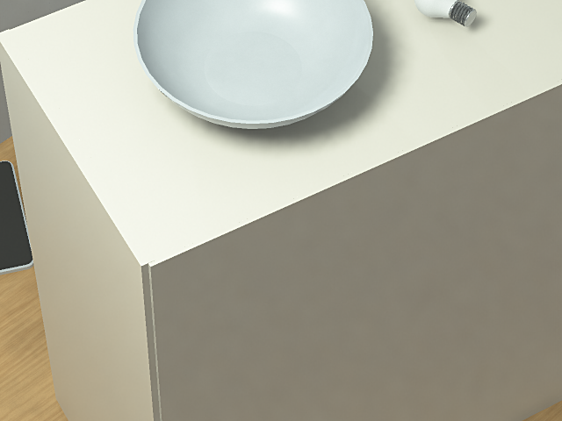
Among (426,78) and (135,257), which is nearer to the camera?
(135,257)

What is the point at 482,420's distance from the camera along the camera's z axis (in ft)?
6.180

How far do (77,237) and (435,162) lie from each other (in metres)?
0.306

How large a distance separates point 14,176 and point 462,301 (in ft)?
2.222

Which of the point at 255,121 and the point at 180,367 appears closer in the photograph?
the point at 255,121

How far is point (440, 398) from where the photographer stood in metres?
1.788

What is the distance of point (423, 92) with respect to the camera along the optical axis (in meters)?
1.447

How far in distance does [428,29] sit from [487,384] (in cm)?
47.5

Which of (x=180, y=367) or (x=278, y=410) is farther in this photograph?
(x=278, y=410)

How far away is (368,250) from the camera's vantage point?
4.897ft

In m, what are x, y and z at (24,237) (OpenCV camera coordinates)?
(-0.294, 0.031, 2.063)

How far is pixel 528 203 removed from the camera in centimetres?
157.6

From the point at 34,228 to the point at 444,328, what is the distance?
39.1cm

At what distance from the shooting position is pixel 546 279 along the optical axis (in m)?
1.710

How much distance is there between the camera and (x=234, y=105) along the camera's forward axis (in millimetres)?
1430

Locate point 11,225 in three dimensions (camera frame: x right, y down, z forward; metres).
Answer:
(-0.310, 0.018, 2.073)

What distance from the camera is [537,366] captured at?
185.3cm
